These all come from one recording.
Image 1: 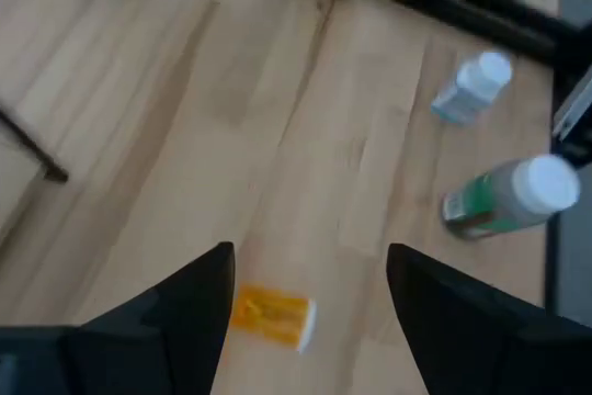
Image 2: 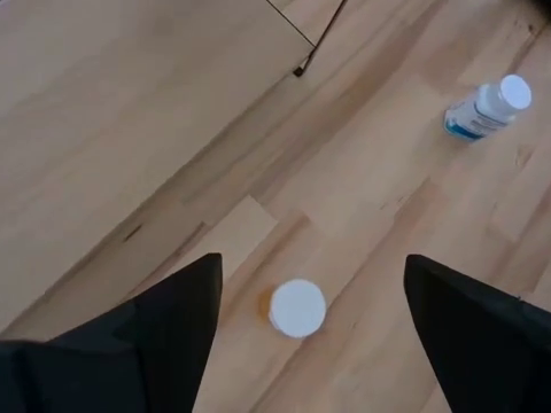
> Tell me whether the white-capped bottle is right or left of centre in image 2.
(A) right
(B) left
A
